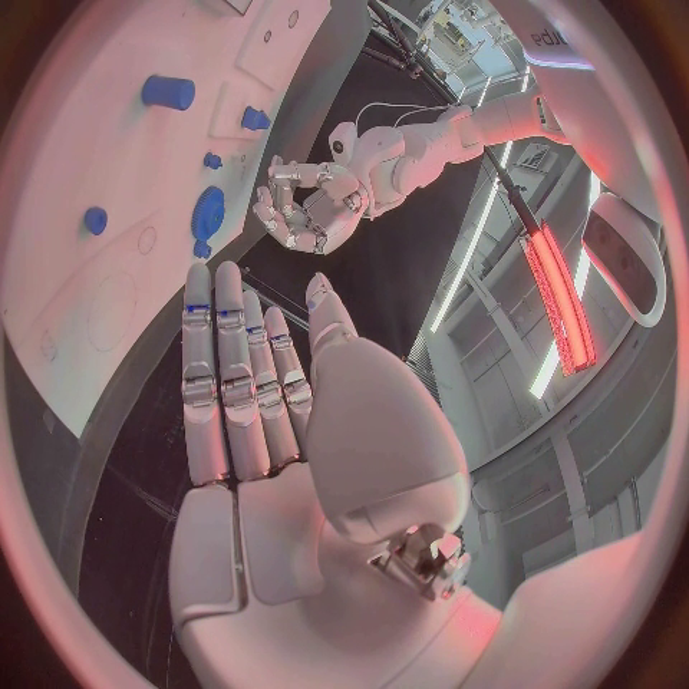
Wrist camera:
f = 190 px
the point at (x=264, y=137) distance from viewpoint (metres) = 0.24
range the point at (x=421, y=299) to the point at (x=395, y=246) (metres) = 0.32
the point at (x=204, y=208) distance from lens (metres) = 0.18
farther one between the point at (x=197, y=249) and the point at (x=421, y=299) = point at (x=421, y=299)
